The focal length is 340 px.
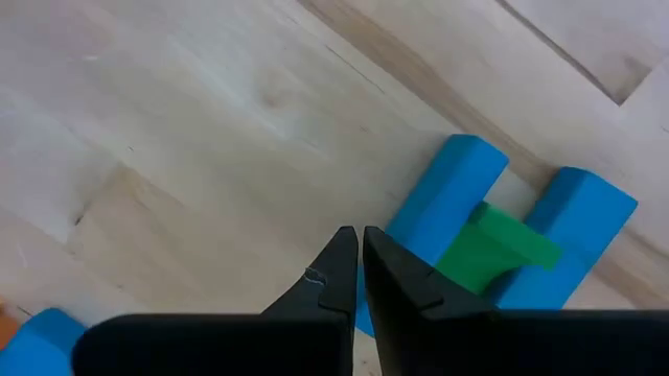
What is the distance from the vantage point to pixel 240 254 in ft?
0.46

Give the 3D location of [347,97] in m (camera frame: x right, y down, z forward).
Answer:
(0.005, -0.033, 0.129)

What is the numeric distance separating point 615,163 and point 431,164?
73 millimetres

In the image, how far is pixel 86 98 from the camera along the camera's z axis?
0.13 metres

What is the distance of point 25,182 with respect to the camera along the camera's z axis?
0.14 m

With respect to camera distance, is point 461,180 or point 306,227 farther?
point 306,227

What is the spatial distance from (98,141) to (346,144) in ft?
0.32

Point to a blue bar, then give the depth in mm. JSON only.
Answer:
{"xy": [434, 217], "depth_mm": 115}

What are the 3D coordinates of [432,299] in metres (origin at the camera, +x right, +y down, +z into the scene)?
(0.018, 0.021, 0.062)

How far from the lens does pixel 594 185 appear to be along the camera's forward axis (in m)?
0.12

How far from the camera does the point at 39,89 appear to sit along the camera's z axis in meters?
0.13

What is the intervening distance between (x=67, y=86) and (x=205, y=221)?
2.88 inches

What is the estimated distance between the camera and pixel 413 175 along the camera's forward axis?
134 millimetres

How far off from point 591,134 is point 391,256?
0.10 meters

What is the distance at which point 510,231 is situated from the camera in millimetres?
109

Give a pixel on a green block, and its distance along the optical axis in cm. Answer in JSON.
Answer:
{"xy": [491, 248], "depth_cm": 12.1}

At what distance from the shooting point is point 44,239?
13.8cm
